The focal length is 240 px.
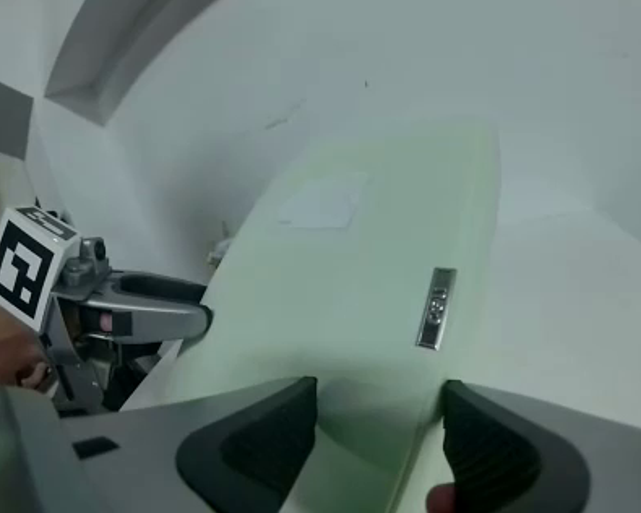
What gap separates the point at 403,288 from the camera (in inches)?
4.00

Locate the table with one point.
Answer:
(628,336)

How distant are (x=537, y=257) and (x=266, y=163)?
486mm

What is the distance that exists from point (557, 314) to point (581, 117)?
329mm

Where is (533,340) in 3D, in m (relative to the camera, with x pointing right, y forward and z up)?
(0.187, 0.160, -0.078)

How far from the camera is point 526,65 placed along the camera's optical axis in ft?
0.726

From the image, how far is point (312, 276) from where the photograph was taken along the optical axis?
131 millimetres

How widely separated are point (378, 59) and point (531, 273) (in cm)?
38.0

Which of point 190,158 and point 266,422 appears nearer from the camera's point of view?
point 266,422

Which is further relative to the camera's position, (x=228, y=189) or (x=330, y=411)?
(x=228, y=189)

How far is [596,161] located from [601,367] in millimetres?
362

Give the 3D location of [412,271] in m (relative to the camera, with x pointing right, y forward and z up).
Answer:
(0.040, 0.102, -0.007)

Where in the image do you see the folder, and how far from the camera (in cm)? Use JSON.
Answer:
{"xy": [351, 275], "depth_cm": 11.9}

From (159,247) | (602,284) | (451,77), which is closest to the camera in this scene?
(602,284)

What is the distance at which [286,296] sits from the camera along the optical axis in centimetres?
13.6

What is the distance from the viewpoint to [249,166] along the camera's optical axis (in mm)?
488

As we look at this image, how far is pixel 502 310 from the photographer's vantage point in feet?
0.675

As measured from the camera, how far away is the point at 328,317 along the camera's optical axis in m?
0.116

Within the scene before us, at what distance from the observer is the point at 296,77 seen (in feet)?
1.222
